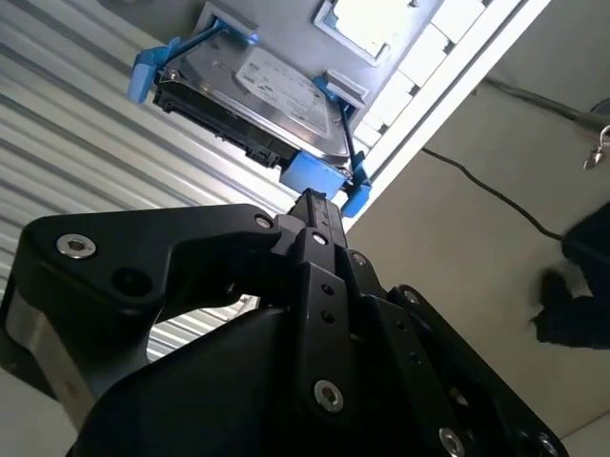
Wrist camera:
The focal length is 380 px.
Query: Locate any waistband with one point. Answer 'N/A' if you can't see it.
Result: N/A
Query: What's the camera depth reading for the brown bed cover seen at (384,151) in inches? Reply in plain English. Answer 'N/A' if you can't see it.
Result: N/A
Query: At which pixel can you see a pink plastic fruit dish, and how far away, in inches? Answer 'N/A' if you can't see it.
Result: N/A
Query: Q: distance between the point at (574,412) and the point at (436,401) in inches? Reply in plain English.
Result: My estimate is 101.9 inches.
